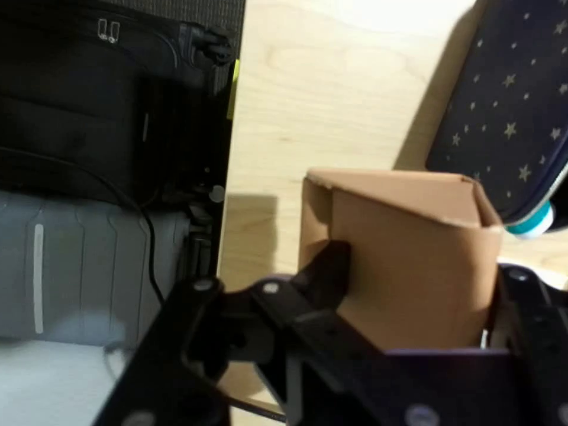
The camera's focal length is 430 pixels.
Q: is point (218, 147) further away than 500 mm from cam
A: yes
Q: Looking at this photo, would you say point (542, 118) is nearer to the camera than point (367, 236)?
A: no
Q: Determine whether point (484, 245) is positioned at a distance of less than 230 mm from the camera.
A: yes
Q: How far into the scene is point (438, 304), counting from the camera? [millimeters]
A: Maybe 138 mm.
